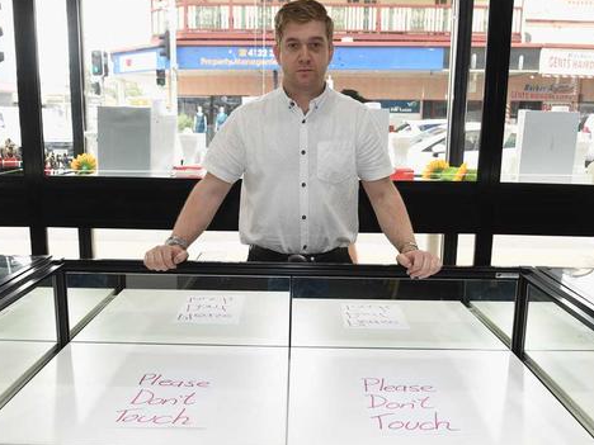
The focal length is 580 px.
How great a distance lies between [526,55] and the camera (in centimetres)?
291

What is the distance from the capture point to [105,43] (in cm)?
323

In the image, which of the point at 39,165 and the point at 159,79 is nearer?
the point at 39,165

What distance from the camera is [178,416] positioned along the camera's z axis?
93 cm

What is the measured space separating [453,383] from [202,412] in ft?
1.48

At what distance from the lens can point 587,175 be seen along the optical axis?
8.70 ft

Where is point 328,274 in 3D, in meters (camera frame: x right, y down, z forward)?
(0.07, 0.12, 1.31)

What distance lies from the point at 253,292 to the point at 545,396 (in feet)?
2.21

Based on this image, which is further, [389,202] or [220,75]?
[220,75]

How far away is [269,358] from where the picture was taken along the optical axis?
45.4 inches

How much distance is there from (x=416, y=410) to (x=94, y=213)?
77.0 inches

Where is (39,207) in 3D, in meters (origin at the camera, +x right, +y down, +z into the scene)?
(-1.11, -0.07, 2.51)

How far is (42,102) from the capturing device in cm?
245

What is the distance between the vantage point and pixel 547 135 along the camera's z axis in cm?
263

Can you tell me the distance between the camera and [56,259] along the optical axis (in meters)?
1.27

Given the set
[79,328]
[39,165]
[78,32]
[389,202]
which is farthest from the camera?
[78,32]

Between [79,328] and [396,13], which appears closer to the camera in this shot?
[79,328]

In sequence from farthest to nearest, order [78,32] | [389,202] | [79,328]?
[78,32] → [389,202] → [79,328]

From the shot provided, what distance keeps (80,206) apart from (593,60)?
2.81m

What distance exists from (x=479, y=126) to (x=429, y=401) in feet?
5.73

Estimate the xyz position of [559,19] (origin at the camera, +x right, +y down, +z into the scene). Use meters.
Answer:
(1.42, -1.10, 3.16)

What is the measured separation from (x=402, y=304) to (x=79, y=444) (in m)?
0.82

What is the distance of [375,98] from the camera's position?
10.2ft
